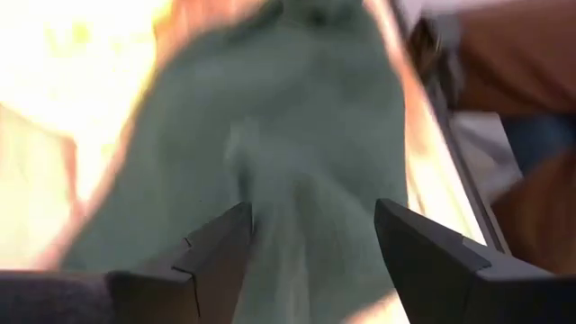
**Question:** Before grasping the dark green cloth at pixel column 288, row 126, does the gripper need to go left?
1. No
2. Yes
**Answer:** 2

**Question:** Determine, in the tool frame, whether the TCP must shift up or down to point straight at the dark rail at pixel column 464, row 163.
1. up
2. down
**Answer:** 2

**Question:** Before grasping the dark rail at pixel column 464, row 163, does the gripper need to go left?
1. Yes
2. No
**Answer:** 2

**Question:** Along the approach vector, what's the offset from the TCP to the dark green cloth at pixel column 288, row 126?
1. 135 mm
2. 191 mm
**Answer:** 2

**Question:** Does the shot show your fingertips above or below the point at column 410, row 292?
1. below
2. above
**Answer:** 2

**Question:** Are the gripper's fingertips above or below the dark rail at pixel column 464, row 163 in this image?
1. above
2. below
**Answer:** 2

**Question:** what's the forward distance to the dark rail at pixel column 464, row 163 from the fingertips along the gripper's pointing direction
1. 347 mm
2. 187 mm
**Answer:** 2

